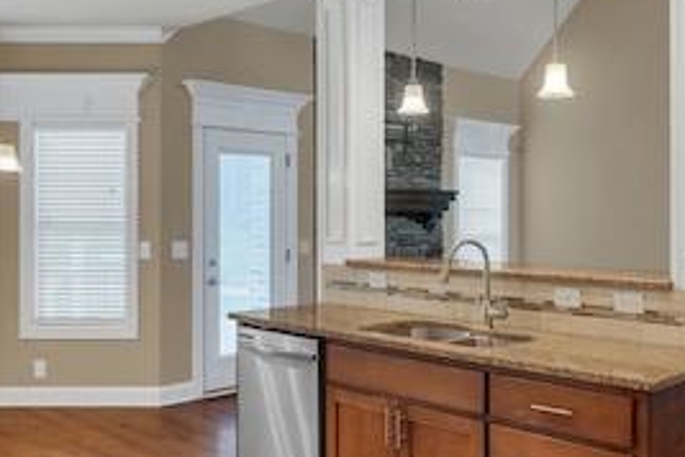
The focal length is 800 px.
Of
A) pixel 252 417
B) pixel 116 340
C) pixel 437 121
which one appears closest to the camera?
pixel 252 417

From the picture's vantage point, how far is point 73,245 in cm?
570

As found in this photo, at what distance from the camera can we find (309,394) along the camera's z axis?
355 centimetres

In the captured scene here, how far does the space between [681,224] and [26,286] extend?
4.48 meters

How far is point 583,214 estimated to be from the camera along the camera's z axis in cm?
794

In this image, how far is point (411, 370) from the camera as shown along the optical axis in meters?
3.04

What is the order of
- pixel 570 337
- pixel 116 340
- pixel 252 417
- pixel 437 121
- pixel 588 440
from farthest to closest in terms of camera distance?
pixel 437 121 > pixel 116 340 > pixel 252 417 > pixel 570 337 > pixel 588 440

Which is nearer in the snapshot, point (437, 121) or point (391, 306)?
point (391, 306)

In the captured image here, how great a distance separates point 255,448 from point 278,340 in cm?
57

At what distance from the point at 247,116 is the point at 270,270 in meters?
1.18

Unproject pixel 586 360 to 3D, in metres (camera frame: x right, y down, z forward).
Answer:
(0.81, 0.44, 2.61)

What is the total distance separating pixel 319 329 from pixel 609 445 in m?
1.42

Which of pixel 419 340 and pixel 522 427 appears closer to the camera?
pixel 522 427

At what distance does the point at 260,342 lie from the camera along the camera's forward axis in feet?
12.5

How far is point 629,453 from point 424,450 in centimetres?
86

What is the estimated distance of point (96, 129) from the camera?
5.69 metres

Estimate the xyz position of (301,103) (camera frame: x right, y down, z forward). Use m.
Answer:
(-0.31, -0.98, 6.29)

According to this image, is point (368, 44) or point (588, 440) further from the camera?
point (368, 44)

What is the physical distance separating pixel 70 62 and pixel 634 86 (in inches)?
197

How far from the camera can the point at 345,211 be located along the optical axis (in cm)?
420

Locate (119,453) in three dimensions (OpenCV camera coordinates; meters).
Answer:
(-1.26, 1.27, 4.65)

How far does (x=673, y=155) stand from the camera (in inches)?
113

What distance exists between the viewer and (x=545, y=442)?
2585mm
